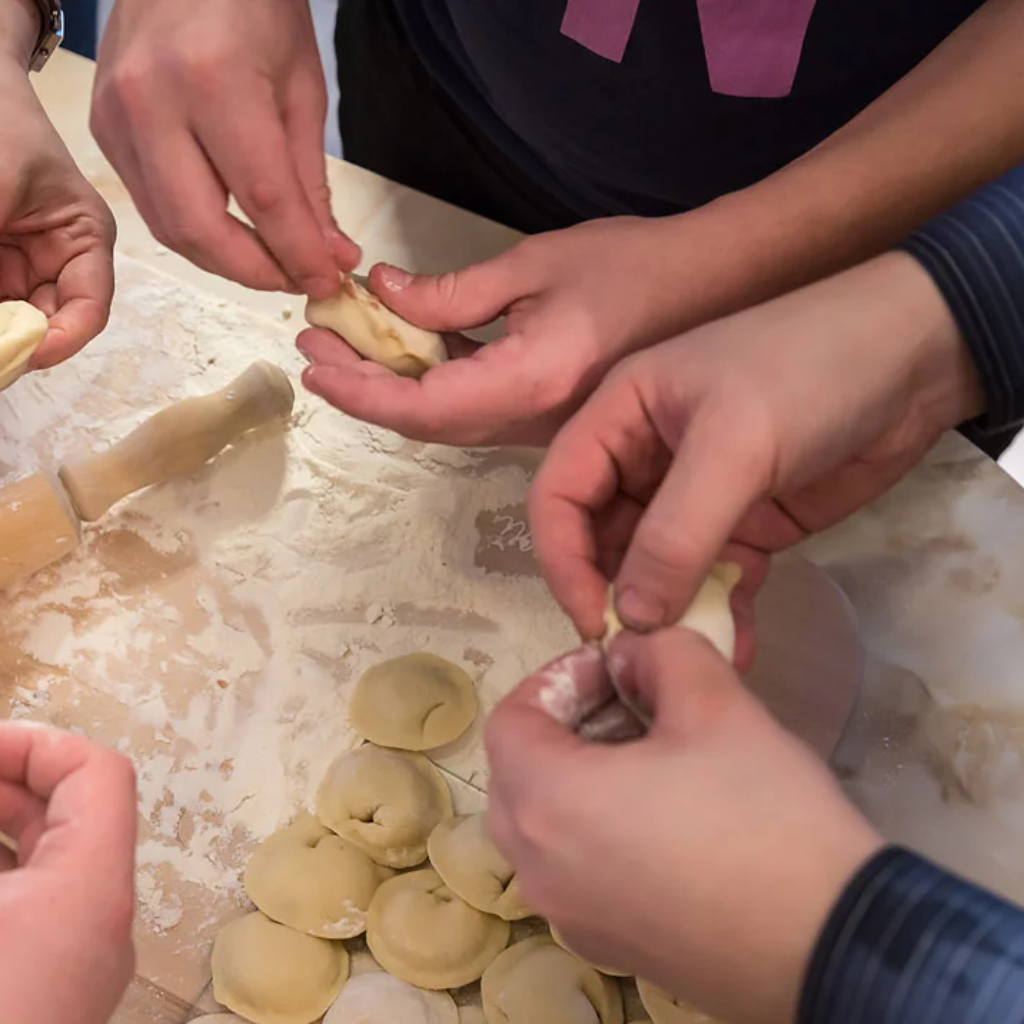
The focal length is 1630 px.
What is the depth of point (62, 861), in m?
0.460
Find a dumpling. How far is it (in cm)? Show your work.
Location: (382, 803)
Edge pixels: (322, 777), (438, 824)
Apparent span = sqrt((438 - 322)**2 + (824 - 777)**2) = 125 px
Physical span ~ 4.4 cm
Depth = focal length * physical span / apparent span = 1630 * 4.4 / 125 = 57.4 cm
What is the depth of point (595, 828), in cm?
44.3
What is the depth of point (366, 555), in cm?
65.4
